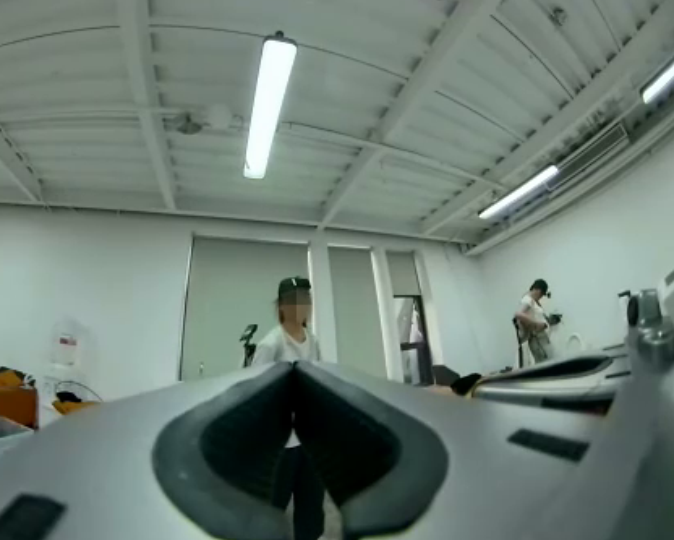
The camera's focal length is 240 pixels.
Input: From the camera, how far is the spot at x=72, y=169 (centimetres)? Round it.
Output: 149
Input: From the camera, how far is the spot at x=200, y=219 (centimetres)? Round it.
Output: 257
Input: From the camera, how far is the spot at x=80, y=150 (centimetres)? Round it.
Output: 133
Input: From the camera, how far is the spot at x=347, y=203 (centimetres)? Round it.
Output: 297
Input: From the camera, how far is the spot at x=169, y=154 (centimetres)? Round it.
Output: 169
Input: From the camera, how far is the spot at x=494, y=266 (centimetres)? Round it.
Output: 416
